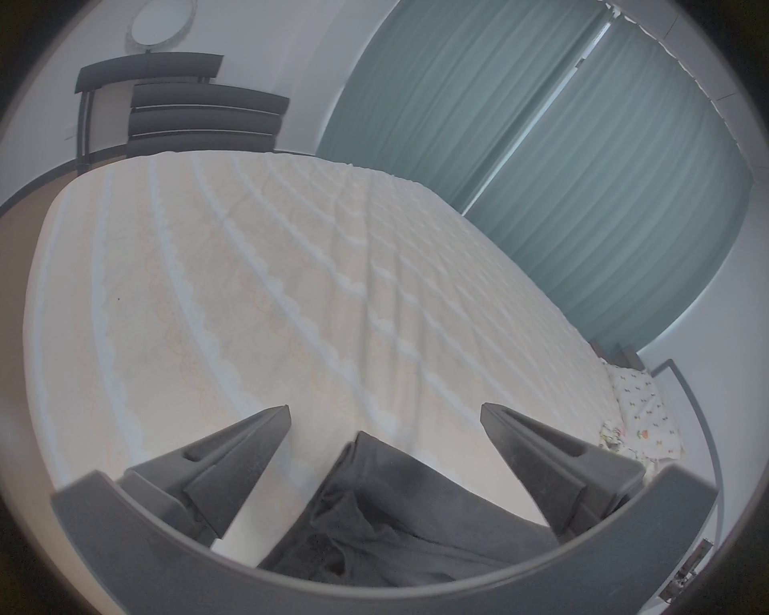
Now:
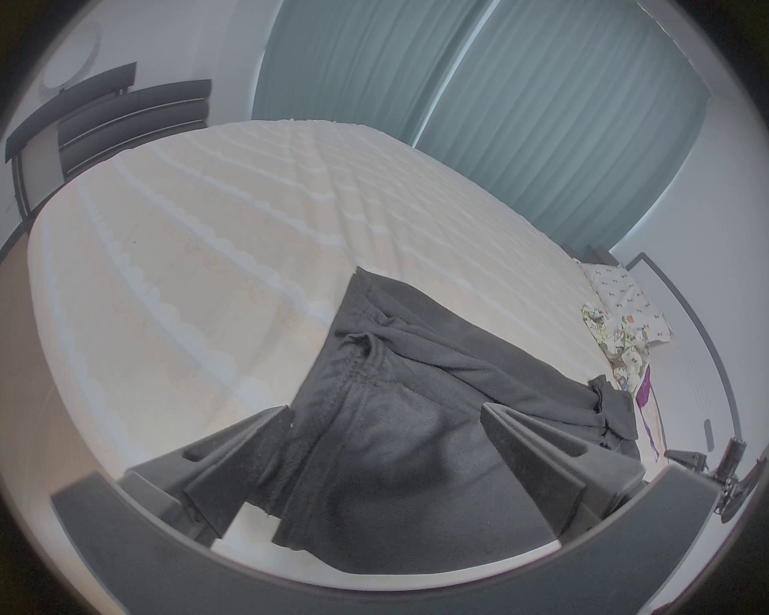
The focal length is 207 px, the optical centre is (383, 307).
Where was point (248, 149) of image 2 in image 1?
[291, 191]
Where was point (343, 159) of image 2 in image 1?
[391, 226]
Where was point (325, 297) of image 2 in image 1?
[313, 457]
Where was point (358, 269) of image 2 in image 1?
[364, 426]
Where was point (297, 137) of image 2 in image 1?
[349, 188]
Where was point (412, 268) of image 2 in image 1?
[432, 411]
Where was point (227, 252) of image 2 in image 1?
[212, 358]
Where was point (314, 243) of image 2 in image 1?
[321, 365]
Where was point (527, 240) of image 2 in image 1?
[561, 342]
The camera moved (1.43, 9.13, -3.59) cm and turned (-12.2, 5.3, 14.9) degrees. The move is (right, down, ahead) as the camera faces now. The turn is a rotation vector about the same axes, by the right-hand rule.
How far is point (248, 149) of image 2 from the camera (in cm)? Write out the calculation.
Same point in image 1: (291, 191)
Lens distortion: too large to triangulate
Depth ≈ 29.7 cm
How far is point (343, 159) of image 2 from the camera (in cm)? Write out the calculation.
Same point in image 1: (391, 226)
Lens distortion: too large to triangulate
Depth ≈ 41.0 cm
